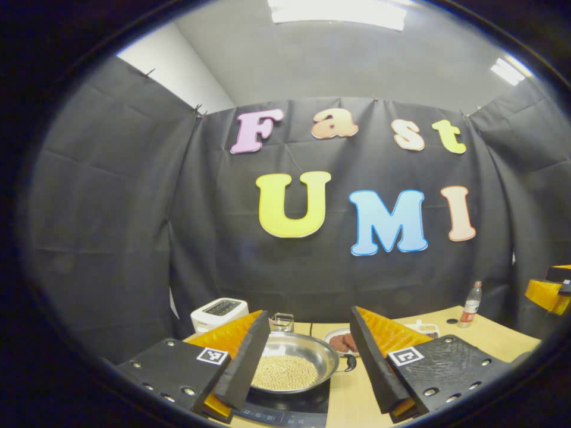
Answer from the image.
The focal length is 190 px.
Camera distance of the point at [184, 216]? The point at [184, 216] sits about 0.942 metres away.
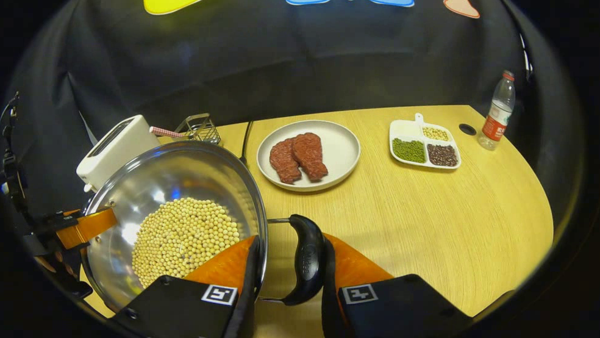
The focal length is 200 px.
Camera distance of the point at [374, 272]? The point at [374, 272] sits about 0.084 metres away.
